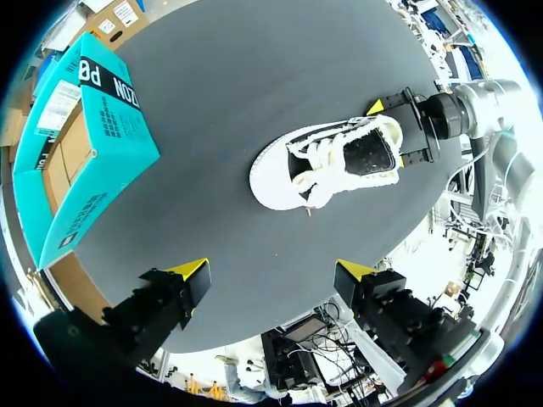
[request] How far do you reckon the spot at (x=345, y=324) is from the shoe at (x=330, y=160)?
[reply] roughly 113.5 cm
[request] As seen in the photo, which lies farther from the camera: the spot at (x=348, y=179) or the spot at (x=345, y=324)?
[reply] I think the spot at (x=345, y=324).
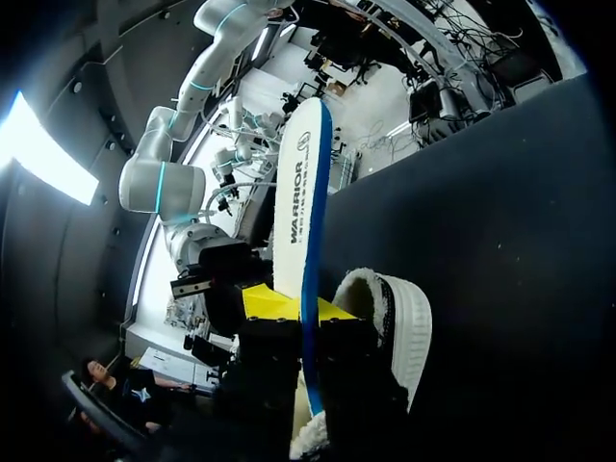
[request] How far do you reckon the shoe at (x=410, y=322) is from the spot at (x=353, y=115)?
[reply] roughly 301.6 cm
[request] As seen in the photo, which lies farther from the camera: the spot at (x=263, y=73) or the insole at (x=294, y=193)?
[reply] I think the spot at (x=263, y=73).
